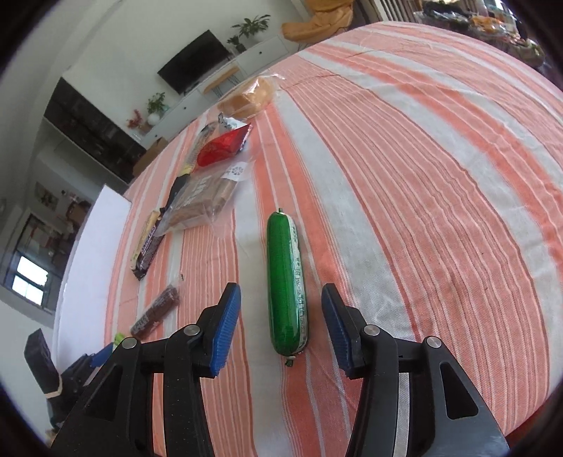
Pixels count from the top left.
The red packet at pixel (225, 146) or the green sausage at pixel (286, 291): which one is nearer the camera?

the green sausage

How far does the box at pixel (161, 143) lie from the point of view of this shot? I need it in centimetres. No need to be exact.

246 cm

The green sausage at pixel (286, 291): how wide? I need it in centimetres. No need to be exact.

2 cm

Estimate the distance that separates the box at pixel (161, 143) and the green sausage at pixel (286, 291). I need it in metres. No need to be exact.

3.08 m

